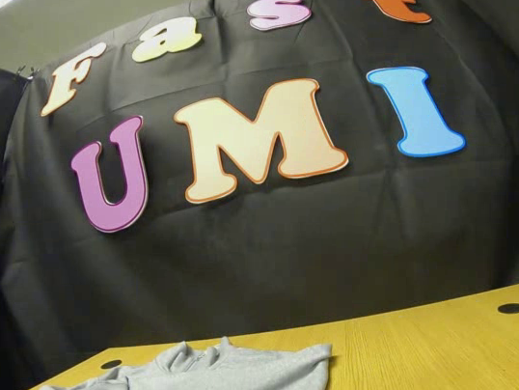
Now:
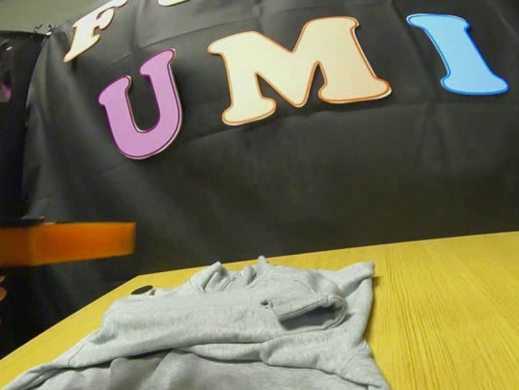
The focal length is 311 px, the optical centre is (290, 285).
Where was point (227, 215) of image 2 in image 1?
[192, 292]
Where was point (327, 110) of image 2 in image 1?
[286, 186]
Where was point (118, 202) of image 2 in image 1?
[89, 275]
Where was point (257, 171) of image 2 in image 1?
[219, 249]
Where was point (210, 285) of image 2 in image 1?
[175, 364]
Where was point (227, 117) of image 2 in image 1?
[190, 194]
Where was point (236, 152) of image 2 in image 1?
[200, 230]
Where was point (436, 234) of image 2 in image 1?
[396, 303]
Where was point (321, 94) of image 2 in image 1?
[280, 168]
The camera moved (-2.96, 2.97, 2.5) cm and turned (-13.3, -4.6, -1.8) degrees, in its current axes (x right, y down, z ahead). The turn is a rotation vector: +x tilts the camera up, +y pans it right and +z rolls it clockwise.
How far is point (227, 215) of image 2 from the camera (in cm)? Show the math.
In image 1: (192, 292)
Lens distortion: too large to triangulate
Depth by eye ≈ 72.5 cm
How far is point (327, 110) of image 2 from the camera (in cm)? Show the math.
In image 1: (286, 186)
Lens distortion: too large to triangulate
Depth by eye ≈ 57.0 cm
